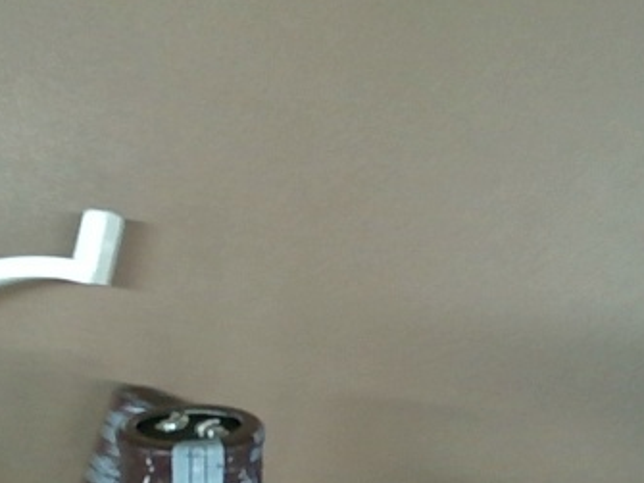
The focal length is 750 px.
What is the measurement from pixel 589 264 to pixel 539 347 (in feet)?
0.112

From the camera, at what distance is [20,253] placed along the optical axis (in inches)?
10.47

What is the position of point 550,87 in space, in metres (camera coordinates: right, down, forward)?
(0.079, -0.053, 0.278)

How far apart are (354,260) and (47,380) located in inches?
4.81

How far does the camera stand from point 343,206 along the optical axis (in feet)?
0.896

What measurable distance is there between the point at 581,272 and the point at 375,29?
11.3 centimetres

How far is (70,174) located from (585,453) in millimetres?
215

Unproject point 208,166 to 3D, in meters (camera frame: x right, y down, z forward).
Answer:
(-0.041, -0.027, 0.270)

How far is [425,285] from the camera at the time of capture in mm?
275

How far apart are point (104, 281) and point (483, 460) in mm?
152

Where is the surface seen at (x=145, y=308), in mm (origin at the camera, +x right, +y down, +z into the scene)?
(-65, 25, 268)

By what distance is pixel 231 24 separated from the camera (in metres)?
0.272

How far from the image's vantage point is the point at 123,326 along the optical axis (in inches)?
10.54

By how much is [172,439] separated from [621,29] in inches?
8.75

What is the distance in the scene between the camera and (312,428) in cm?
27.2

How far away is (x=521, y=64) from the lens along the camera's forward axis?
0.911ft

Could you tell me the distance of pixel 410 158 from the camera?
275 mm

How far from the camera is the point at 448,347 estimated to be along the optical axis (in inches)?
10.83
